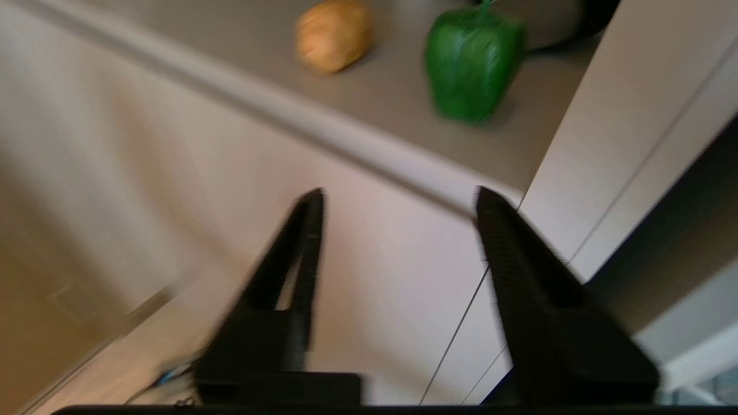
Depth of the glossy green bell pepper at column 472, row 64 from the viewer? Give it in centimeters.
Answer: Seen from the camera, the glossy green bell pepper at column 472, row 64 lies at a depth of 26.9 centimeters.
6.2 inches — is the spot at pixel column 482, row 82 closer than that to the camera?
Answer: No
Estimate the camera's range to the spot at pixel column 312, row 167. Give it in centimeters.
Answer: From where the picture was taken, the spot at pixel column 312, row 167 is about 40.6 centimeters away.
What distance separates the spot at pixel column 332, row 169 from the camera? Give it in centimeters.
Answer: The z-distance from the camera to the spot at pixel column 332, row 169 is 39.2 centimeters.
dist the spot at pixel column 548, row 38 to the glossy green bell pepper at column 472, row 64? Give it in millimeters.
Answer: From the spot at pixel column 548, row 38 to the glossy green bell pepper at column 472, row 64 it is 169 millimeters.
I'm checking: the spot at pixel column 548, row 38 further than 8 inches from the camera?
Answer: Yes
